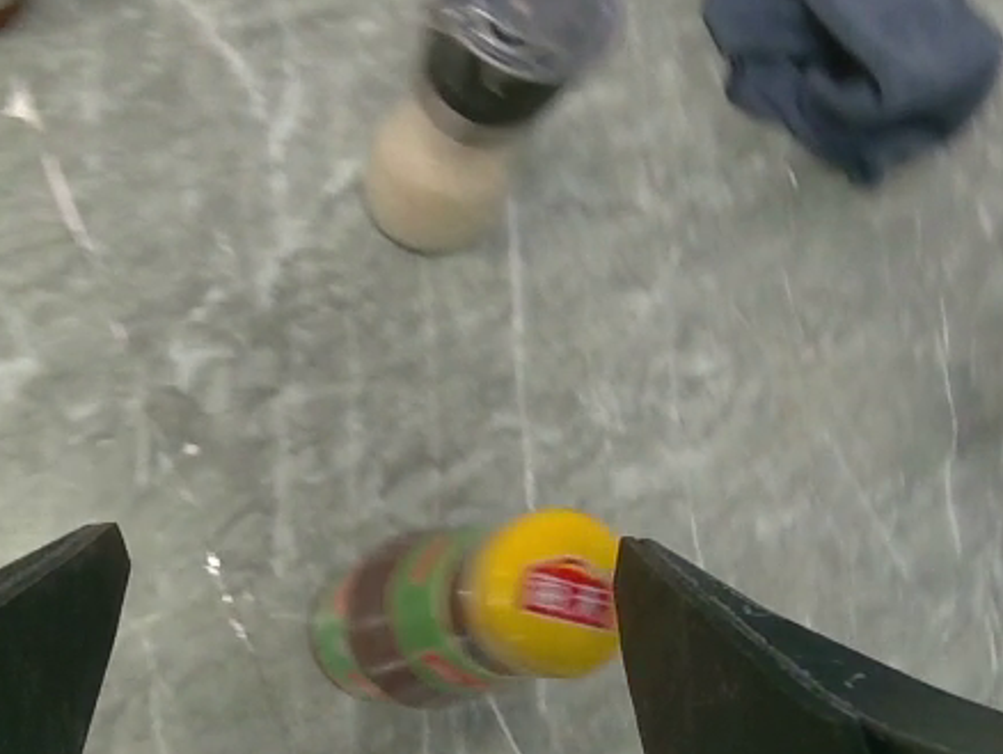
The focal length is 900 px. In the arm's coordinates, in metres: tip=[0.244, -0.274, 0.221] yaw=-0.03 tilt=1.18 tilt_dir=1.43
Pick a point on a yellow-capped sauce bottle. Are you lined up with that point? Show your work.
Yellow-capped sauce bottle: at (449, 613)
Spot straight below the gripper: (248, 639)
Error right in the picture ≈ 0.026 m
Error up in the picture ≈ -0.005 m (measured in the arm's xy plane; from this camera angle, the point appears above the landing spot)
Picture right, in the arm's axes = (cos(yaw), sin(yaw)) = (cos(-0.03), sin(-0.03)) = (1.000, -0.030)
Picture up, in the arm's axes = (-sin(yaw), cos(yaw)) = (0.030, 1.000)
Move = error right · picture right + error up · picture up = 0.026 · (1.000, -0.030) + (-0.005) · (0.030, 1.000) = (0.026, -0.006) m
Goal = tip + move = (0.244, -0.274) + (0.026, -0.006) = (0.270, -0.280) m
Length of the move = √(0.026² + (-0.006)²) = 0.027 m
Lined up (within 0.02 m)? 0.027 ≥ 0.02, so no
